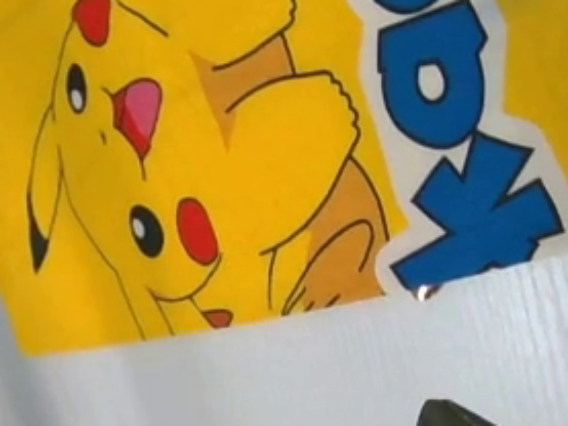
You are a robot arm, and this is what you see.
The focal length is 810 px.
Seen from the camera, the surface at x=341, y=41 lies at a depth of 0.31 meters.
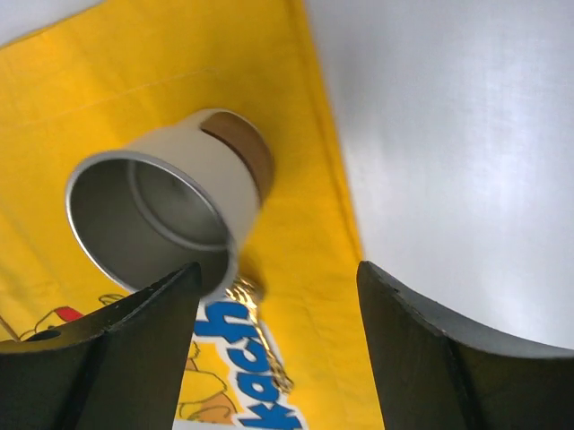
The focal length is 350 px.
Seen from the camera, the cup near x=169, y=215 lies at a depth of 0.18 meters.
